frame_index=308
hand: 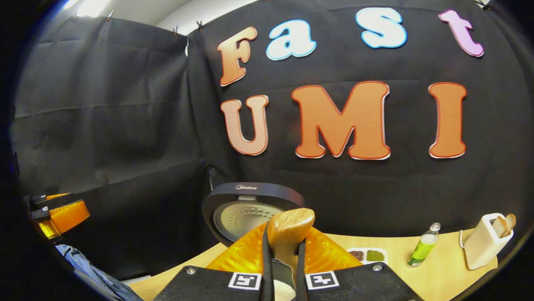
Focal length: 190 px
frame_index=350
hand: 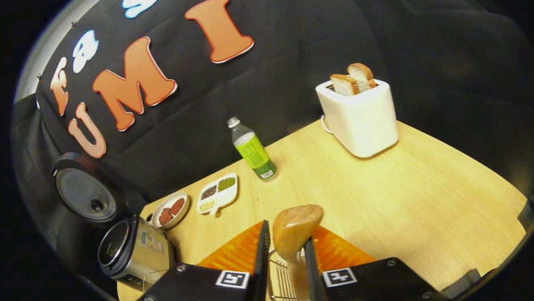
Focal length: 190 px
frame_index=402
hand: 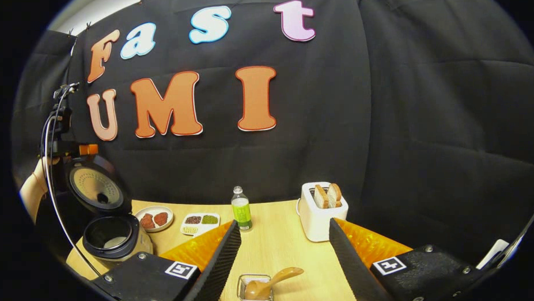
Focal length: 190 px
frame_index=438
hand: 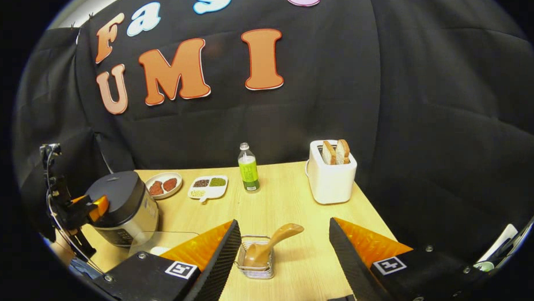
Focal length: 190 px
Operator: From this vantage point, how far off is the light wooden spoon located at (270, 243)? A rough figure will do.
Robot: Around 0.31m.
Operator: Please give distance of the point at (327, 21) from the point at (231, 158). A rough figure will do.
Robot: Around 0.86m.
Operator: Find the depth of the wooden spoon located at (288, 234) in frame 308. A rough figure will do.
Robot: Around 0.10m.
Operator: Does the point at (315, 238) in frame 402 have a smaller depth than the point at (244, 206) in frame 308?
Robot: Nope.
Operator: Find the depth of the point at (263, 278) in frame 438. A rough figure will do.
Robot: Around 0.32m.
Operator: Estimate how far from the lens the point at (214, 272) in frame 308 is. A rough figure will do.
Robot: Around 0.07m.
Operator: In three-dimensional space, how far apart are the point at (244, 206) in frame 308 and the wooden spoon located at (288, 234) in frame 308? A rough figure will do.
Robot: Around 0.24m.
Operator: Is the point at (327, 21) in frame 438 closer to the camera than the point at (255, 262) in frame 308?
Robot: Nope.
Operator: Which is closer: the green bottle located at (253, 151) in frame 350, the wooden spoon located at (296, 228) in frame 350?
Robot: The wooden spoon.
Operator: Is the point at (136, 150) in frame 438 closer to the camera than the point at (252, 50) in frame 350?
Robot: Nope.
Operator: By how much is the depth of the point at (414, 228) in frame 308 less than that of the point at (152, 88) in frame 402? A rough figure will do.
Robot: 0.17m.
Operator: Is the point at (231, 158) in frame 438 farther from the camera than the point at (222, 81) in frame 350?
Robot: Yep.
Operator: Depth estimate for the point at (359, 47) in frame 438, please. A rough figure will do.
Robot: Around 0.62m.
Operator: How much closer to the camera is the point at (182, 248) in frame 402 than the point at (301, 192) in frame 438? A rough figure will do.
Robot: 0.53m.
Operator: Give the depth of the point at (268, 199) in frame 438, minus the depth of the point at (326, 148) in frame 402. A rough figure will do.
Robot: -0.20m.
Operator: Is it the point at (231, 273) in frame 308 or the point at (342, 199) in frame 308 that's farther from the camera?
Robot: The point at (342, 199) in frame 308.
